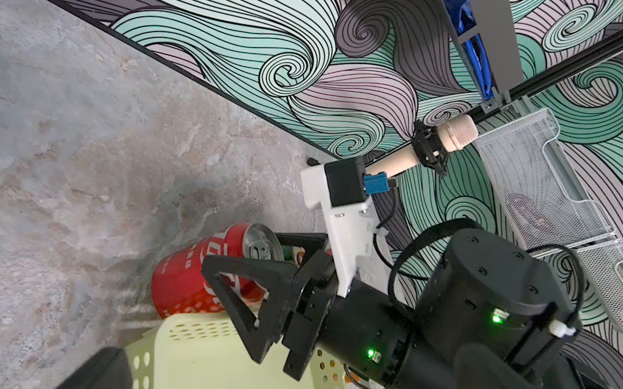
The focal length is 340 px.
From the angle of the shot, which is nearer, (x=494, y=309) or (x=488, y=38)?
(x=494, y=309)

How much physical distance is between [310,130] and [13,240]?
609 mm

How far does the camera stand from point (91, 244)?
300mm

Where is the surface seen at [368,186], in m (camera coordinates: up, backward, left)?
(0.007, -0.285, -0.046)

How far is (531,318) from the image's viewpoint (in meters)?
0.212

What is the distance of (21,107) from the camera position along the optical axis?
0.944ft

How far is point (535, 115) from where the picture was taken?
0.752 m

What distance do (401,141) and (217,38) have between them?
0.601 m

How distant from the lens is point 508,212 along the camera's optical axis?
75.9 centimetres

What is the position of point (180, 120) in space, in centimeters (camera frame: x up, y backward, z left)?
(9.4, -44.8, 18.0)

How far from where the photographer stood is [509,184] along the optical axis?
0.765m

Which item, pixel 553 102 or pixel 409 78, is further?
pixel 553 102

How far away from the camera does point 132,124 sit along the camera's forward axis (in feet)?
1.252

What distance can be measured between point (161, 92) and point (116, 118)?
0.291ft

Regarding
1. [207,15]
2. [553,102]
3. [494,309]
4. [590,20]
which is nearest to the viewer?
[494,309]

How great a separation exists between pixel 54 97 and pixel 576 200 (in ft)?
2.849

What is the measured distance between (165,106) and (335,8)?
294 millimetres

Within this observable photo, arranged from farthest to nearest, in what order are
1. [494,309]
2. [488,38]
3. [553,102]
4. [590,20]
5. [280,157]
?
1. [553,102]
2. [590,20]
3. [280,157]
4. [488,38]
5. [494,309]

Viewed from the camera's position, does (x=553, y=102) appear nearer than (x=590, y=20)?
No

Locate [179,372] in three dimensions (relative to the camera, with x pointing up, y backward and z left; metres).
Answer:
(-0.154, -0.322, 0.124)

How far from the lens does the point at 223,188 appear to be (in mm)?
471

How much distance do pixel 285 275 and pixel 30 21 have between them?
0.356 m

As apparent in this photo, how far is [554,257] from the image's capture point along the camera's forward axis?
784 millimetres
